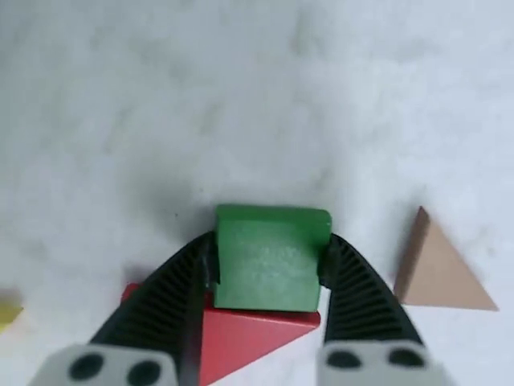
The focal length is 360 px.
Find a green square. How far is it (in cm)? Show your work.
Location: (270, 273)
Opposite edges: (218, 255), (319, 261)
Span in the image = √((319 - 218)² + (261 - 255)²) = 101 px
True span ≈ 3.1 cm
Distance = focal length × true span / span in the image = 360 × 3.1 / 101 = 11.0 cm
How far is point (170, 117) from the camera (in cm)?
10.0
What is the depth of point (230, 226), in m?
0.108
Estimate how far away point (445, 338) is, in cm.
13.3
